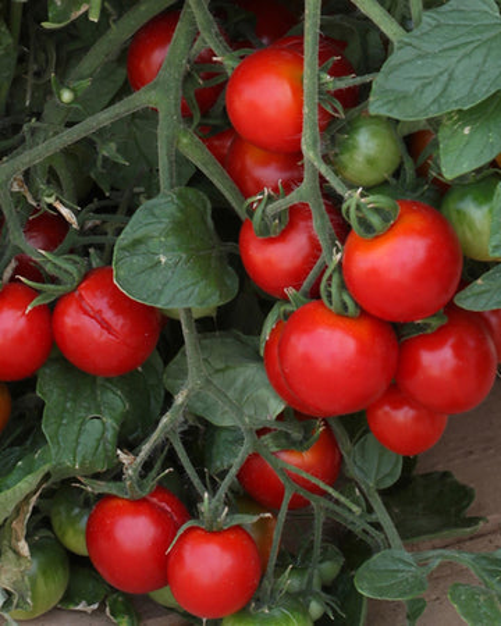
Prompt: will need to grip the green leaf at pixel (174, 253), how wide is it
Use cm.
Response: Maybe 3.2 centimeters.

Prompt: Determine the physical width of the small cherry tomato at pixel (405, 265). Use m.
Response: Just about 0.029 meters.

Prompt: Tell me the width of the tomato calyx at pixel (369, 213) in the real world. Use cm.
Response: About 1.3 centimeters, judging by the image.

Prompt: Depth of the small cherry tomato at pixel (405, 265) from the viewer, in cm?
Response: It's 35.7 centimeters away.

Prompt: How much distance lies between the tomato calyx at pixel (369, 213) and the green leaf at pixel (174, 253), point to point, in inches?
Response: About 2.7 inches.

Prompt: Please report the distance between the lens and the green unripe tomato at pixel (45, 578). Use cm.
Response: I'd say 44.9 centimeters.

